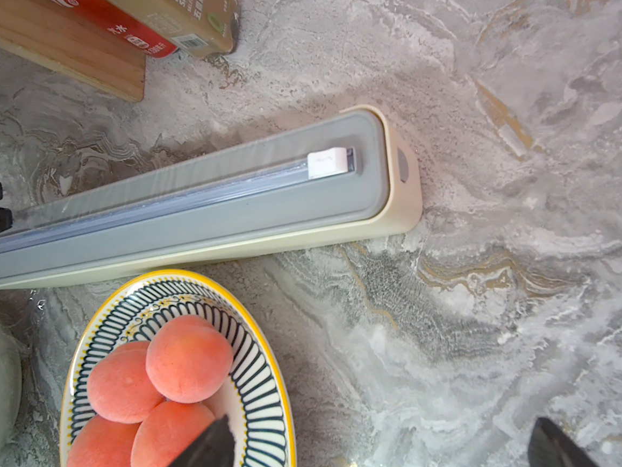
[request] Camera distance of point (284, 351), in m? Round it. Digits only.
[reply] 0.25
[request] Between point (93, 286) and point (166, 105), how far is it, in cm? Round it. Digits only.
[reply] 17
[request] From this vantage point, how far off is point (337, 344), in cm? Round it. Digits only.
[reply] 23
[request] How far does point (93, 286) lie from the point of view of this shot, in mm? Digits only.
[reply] 367
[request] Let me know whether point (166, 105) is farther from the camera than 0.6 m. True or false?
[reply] false
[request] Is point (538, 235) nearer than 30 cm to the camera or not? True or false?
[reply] true
